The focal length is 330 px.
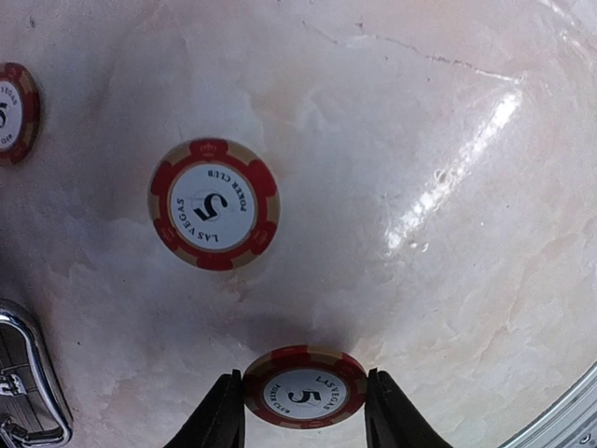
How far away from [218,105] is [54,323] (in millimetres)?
119

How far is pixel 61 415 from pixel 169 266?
127 mm

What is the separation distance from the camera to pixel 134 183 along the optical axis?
94 mm

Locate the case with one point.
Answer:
(26, 379)

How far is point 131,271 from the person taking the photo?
10.4 centimetres

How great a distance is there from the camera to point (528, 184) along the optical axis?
91 mm

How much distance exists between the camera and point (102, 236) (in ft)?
0.328

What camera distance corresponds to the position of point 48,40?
7.8 cm

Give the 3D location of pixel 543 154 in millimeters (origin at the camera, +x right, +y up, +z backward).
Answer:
(82, 23, -88)

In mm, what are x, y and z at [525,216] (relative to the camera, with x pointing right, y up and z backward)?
(77, 3, -94)

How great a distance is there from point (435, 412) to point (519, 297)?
2.51 inches

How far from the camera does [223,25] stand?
0.261 ft

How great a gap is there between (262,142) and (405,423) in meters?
0.081

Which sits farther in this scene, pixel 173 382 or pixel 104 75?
pixel 173 382

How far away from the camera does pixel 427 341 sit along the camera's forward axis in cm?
11.0

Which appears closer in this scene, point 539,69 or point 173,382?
point 539,69

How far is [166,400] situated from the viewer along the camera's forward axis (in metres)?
0.124

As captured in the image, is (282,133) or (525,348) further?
(525,348)
